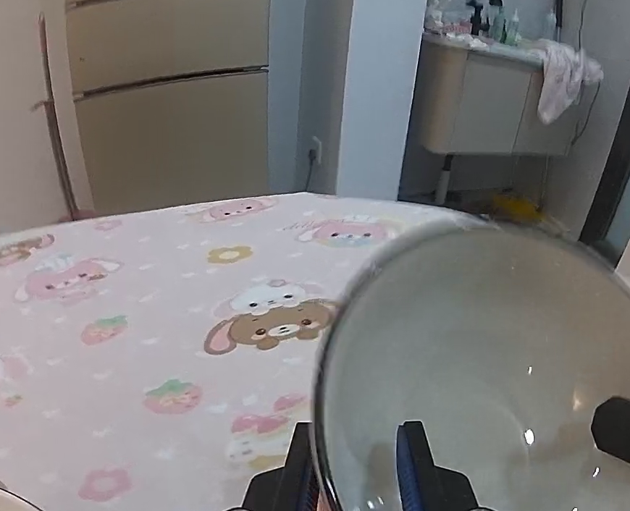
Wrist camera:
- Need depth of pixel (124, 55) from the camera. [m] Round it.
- 0.97 meters
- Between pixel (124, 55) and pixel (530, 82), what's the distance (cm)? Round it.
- 132 centimeters
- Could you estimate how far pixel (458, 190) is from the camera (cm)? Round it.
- 214 centimeters
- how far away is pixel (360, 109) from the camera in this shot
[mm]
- 1338 millimeters
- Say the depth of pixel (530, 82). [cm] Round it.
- 141 centimeters
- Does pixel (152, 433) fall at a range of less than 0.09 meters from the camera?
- no
